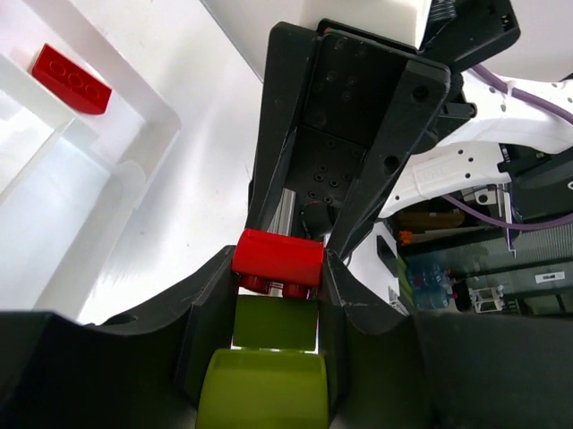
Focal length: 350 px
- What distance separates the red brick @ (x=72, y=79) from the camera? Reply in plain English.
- It's 32.1 cm away.
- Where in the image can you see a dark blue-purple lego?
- This image doesn't seem to have a dark blue-purple lego in it.
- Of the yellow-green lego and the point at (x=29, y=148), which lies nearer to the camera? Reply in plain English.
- The nearer one is the yellow-green lego.
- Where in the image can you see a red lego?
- (x=277, y=256)
